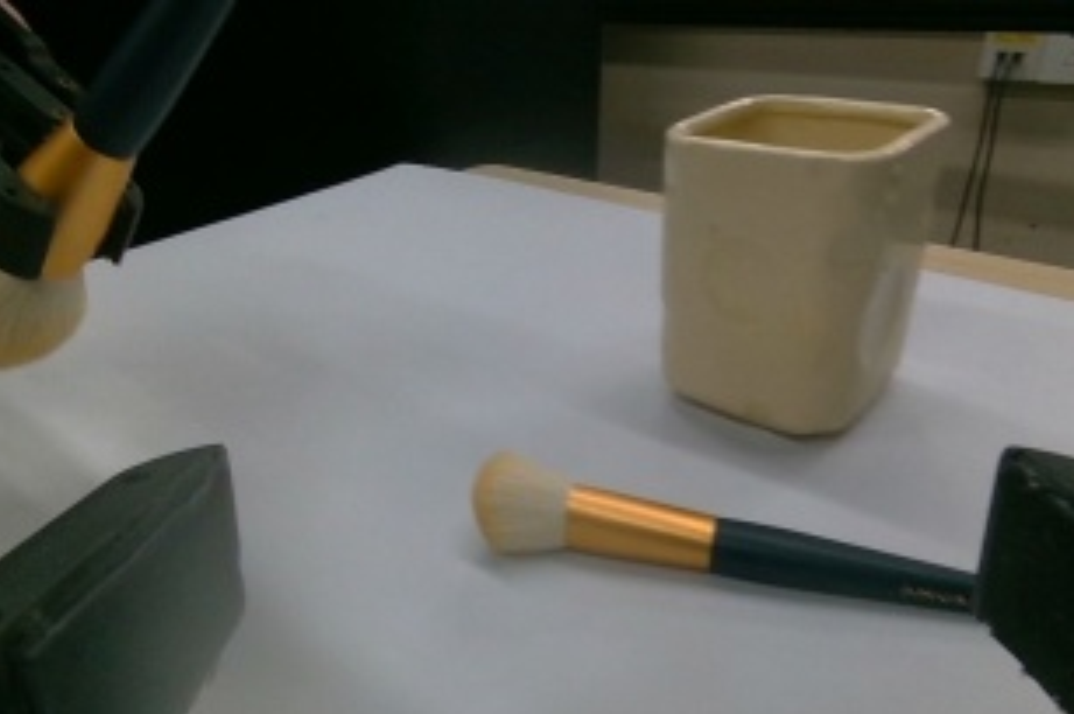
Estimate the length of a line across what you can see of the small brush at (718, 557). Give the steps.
True span ≈ 12.6 cm
Edge pixels: (475, 494), (884, 601)
Span in the image = √((884 - 475)² + (601 - 494)²) = 423 px
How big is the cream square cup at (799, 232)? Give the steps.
True span ≈ 13.3 cm
Edge pixels: (786, 432), (808, 100)
Span in the image = √((808 - 786)² + (432 - 100)²) = 333 px
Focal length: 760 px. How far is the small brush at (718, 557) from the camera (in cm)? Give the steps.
Depth = focal length · true span / span in the image = 760 · 12.6 / 423 = 22.6 cm
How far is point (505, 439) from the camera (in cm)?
30.6
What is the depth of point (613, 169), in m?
1.779
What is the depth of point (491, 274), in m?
0.454
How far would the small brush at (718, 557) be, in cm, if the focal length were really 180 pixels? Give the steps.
Depth = focal length · true span / span in the image = 180 · 12.6 / 423 = 5.4 cm
